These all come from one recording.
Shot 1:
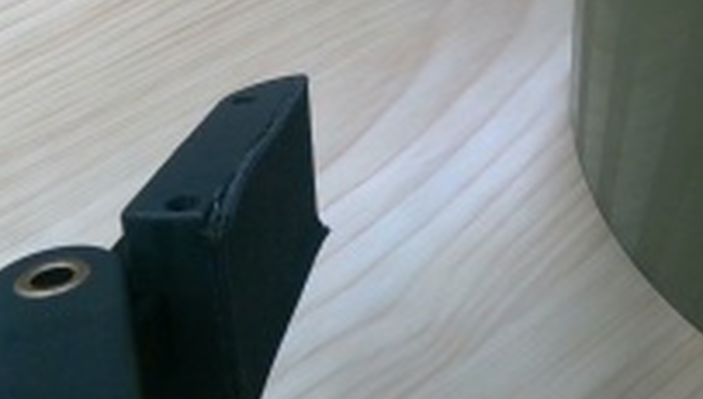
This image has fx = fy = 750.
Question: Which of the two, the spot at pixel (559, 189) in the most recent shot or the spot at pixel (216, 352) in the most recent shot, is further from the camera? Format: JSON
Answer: {"answer": "spot at pixel (559, 189) in the most recent shot"}

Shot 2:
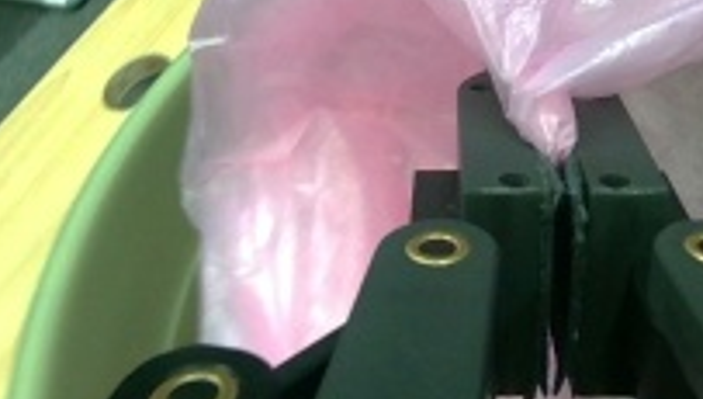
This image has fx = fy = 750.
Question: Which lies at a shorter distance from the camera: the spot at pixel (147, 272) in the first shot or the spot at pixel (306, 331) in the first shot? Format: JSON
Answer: {"answer": "spot at pixel (147, 272) in the first shot"}

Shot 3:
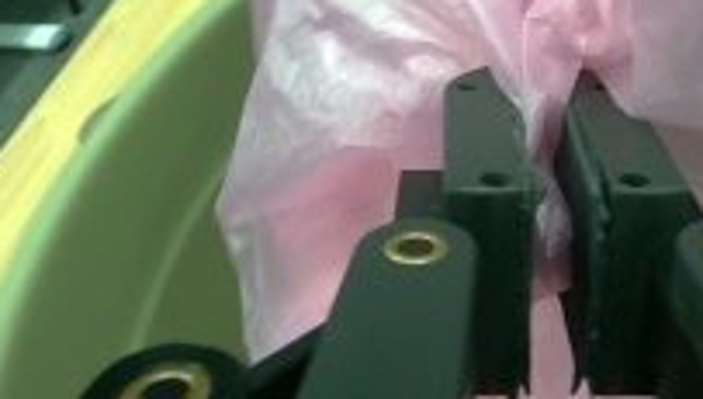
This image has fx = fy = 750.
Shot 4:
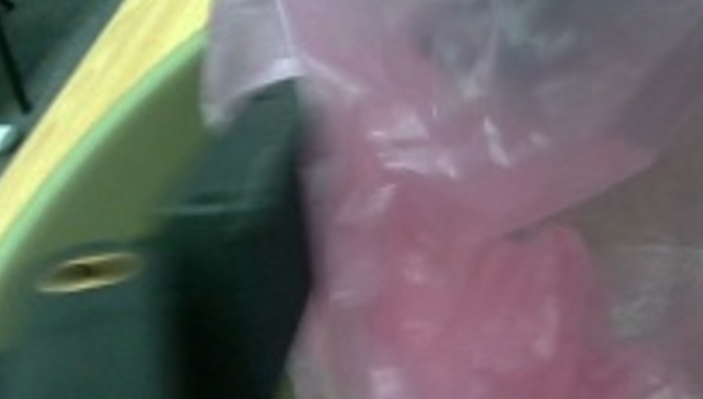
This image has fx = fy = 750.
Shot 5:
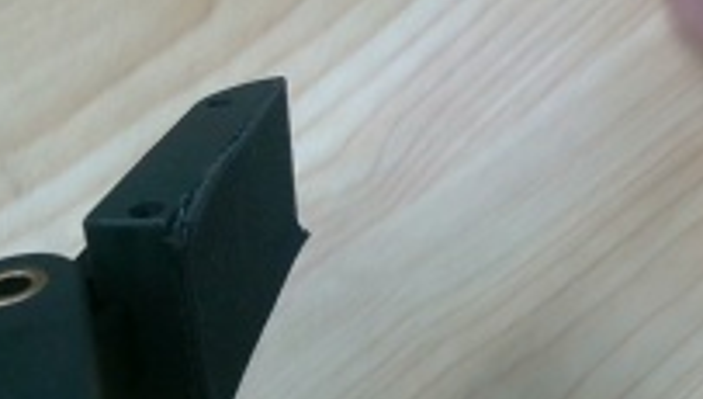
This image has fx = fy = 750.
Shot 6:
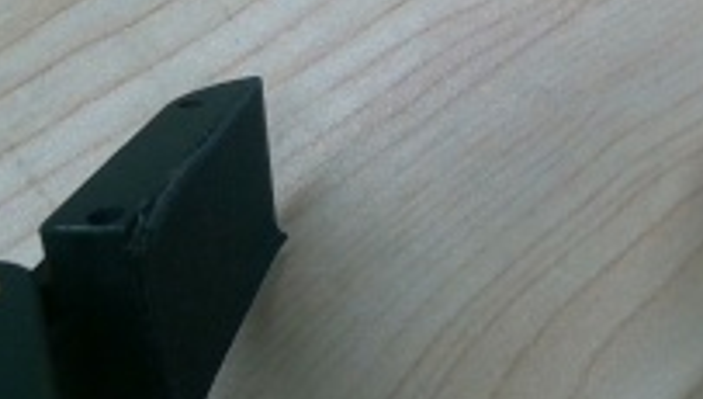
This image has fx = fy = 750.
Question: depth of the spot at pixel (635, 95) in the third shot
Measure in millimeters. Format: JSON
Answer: {"answer_mm": 94}

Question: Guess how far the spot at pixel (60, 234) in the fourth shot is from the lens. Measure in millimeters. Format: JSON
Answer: {"answer_mm": 176}

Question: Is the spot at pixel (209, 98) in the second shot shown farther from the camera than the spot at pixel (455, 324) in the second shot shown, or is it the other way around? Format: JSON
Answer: {"answer": "spot at pixel (209, 98) in the second shot shown"}

